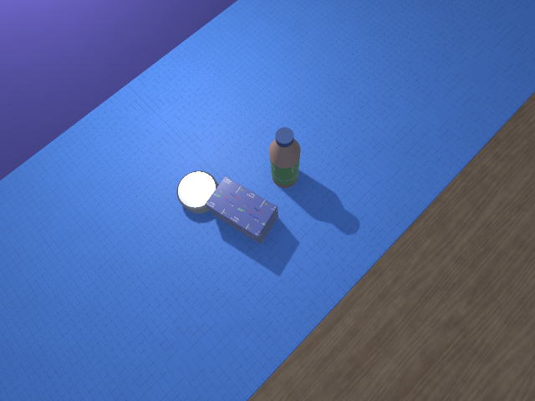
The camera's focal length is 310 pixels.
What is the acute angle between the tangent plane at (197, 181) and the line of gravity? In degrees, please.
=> 90
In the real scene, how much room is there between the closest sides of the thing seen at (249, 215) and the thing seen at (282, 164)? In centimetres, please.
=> 5.8
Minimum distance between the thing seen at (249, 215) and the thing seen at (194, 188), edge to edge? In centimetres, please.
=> 0.7
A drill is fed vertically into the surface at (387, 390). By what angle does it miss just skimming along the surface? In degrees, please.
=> 90
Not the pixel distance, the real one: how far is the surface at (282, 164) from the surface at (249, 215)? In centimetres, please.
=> 10.7
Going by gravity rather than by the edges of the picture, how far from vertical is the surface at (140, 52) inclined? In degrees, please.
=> 0
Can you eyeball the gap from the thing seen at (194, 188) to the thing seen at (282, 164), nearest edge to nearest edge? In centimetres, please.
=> 11.3
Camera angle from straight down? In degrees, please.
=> 18
